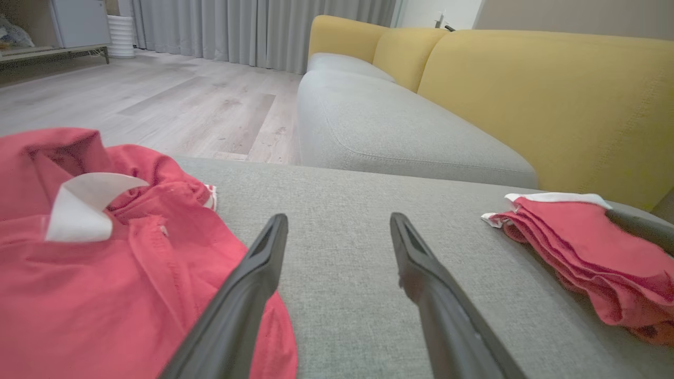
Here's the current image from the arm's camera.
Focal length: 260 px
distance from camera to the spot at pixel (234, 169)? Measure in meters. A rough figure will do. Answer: Roughly 0.31m
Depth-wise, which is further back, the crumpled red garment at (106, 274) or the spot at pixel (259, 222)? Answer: The spot at pixel (259, 222)
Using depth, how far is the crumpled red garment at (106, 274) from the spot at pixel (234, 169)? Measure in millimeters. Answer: Roughly 201mm
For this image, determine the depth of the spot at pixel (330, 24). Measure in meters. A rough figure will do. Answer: Roughly 2.37m
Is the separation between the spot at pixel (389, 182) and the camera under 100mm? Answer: No
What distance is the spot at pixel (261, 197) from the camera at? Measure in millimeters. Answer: Roughly 253mm
